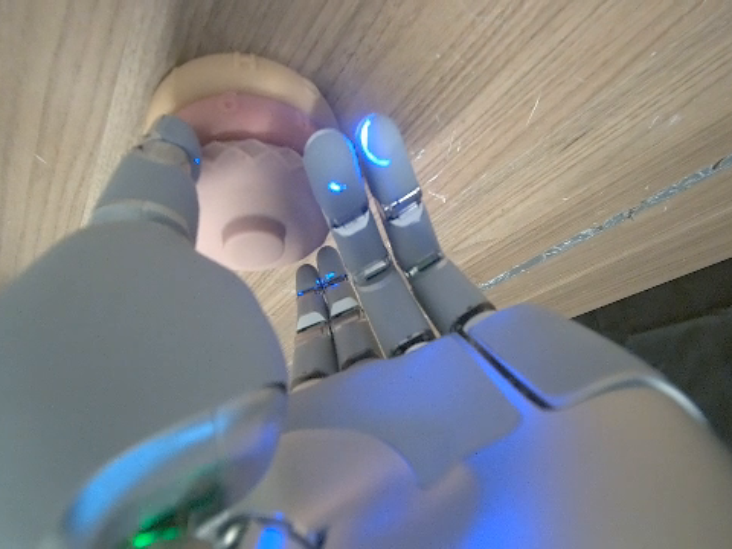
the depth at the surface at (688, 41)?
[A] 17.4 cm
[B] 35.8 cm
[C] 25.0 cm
A
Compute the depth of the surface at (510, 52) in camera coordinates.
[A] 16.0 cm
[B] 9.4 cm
A
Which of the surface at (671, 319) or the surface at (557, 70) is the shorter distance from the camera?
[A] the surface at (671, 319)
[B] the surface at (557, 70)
B
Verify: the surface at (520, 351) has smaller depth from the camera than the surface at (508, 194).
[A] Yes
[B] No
A
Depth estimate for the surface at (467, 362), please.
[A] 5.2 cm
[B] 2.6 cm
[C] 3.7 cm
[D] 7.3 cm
D
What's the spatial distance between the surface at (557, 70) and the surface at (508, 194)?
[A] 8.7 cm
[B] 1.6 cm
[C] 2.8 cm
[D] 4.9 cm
A
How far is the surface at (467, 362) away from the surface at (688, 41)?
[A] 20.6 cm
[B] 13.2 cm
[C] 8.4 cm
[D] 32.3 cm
A
